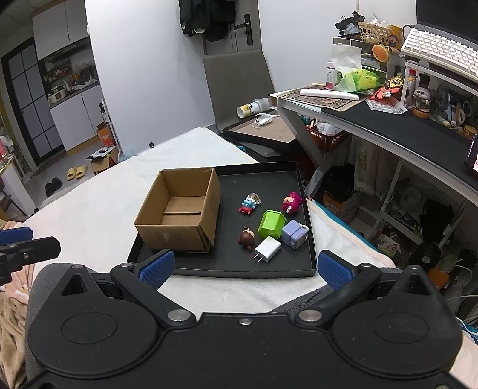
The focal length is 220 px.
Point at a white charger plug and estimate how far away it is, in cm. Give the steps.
Position in the image: (268, 248)
Edges: (259, 258), (275, 240)
Span in the image = √((275 - 259)² + (258 - 240)²) = 24 px
Actual span ≈ 5.0 cm
Depth = focal length · actual span / span in the image = 220 · 5.0 / 24 = 45.8 cm
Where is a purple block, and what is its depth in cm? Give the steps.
Position in the image: (294, 233)
Edges: (283, 227), (305, 241)
Span in the image = √((305 - 283)² + (241 - 227)²) = 26 px
Actual span ≈ 5.5 cm
Depth = focal length · actual span / span in the image = 220 · 5.5 / 26 = 46.5 cm
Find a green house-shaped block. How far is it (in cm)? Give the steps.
Position in the image: (269, 223)
Edges: (268, 235), (277, 211)
Span in the image = √((277 - 268)² + (235 - 211)²) = 26 px
Actual span ≈ 5.6 cm
Depth = focal length · actual span / span in the image = 220 · 5.6 / 26 = 47.4 cm
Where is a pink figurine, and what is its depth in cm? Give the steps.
Position in the image: (291, 203)
Edges: (285, 197), (299, 210)
Span in the image = √((299 - 285)² + (210 - 197)²) = 19 px
Actual span ≈ 4.5 cm
Depth = focal length · actual span / span in the image = 220 · 4.5 / 19 = 52.1 cm
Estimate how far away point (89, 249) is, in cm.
49.4
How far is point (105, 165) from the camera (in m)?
1.487
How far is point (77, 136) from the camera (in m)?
2.135
